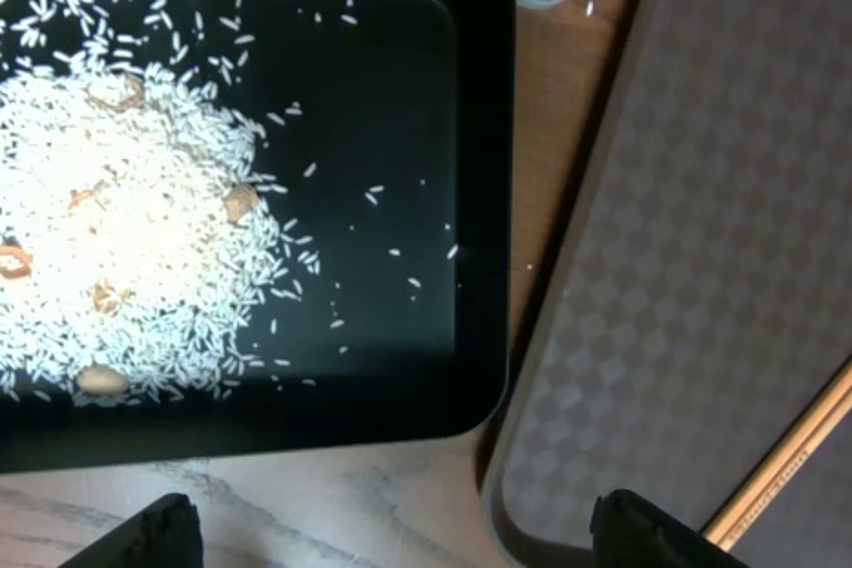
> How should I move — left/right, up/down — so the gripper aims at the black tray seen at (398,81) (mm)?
Right: 3 mm, up: 51 mm.
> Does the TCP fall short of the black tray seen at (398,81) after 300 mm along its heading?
No.
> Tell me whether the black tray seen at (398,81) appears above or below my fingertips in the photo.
Above.
